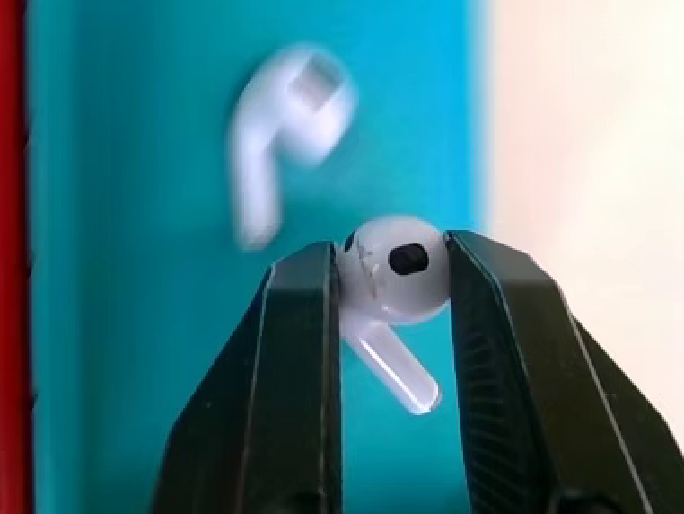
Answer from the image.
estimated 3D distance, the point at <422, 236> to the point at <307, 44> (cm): 6.6
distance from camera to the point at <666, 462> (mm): 63
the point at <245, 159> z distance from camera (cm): 14.1
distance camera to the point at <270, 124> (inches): 5.6
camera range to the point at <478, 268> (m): 0.084
